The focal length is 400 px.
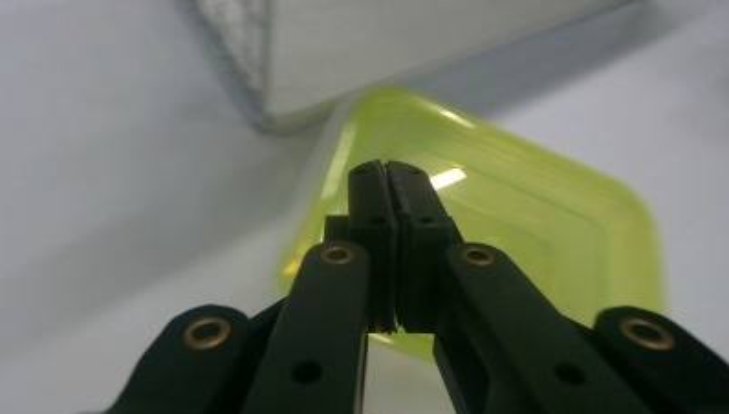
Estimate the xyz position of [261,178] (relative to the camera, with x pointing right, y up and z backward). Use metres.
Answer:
(-0.053, 0.014, -0.201)

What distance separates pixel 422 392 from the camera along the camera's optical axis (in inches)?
6.93

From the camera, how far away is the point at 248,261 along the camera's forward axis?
183 mm

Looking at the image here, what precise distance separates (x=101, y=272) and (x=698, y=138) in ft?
1.32

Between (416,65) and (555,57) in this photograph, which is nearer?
(416,65)

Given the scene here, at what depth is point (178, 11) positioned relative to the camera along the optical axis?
229 mm

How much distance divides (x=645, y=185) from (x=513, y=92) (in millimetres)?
109

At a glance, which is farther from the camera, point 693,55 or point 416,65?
point 693,55

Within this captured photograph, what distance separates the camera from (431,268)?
8.6 cm

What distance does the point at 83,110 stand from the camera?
0.629ft

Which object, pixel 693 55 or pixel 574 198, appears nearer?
pixel 574 198

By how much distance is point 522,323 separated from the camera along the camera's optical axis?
2.43 inches

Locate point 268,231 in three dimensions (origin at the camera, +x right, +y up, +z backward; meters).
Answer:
(-0.046, -0.012, -0.191)

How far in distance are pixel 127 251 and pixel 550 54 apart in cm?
31.3

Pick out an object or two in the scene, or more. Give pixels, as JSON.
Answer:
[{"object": "lid", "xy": [555, 224]}]

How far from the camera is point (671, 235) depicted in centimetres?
25.7

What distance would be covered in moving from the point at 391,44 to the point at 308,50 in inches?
2.08

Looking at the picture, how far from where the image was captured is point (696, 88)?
33.7 cm
